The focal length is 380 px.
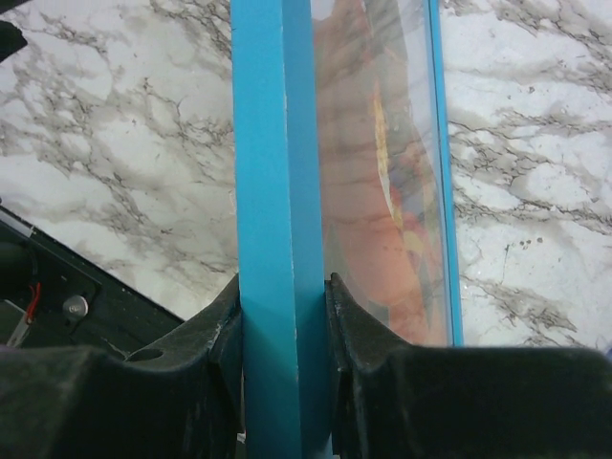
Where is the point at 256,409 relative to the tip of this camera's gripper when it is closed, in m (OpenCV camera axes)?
(-0.009, 0.033, -0.040)

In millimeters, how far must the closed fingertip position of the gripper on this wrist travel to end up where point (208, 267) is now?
298

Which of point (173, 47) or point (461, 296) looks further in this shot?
point (173, 47)

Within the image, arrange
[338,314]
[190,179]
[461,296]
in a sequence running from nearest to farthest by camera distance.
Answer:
[338,314], [461,296], [190,179]

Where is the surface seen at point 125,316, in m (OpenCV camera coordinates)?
(-0.212, 0.097, 0.430)

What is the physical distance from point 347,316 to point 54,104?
51.1 cm

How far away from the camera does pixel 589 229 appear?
396 mm

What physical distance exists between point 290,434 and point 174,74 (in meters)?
0.444

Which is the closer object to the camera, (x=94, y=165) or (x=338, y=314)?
(x=338, y=314)

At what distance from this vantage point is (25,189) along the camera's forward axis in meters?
0.449

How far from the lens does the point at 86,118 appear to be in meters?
0.448

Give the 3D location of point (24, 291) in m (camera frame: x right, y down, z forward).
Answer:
(-0.332, 0.069, 0.431)

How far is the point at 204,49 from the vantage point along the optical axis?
17.39 inches

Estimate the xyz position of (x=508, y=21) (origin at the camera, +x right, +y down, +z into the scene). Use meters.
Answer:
(0.224, -0.237, 0.417)

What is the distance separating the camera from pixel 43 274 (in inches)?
17.14

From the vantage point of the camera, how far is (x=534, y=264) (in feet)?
1.308

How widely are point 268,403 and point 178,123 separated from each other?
0.400 m

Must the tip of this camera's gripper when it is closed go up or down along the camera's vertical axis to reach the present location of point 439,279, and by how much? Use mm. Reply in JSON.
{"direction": "down", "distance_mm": 32}

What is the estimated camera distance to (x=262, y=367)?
109 mm

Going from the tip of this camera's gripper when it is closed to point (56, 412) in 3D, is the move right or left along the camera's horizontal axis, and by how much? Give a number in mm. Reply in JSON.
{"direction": "left", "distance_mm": 16}

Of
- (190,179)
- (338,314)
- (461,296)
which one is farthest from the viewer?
(190,179)

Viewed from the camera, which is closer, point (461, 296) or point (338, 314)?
point (338, 314)

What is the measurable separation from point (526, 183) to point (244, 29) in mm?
389

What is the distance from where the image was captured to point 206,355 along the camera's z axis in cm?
7.1

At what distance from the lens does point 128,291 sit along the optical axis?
0.433 m

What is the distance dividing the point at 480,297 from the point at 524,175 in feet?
0.465

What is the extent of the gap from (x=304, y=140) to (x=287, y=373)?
2.75 inches
